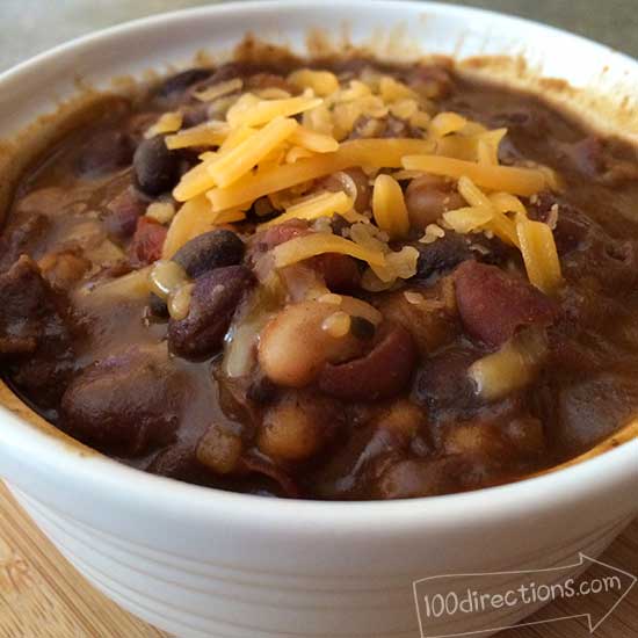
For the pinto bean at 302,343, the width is 0.4 in.
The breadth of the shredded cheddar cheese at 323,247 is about 0.1 in.
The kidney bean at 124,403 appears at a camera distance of 6.9 in.
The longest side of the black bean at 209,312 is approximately 0.6 in.
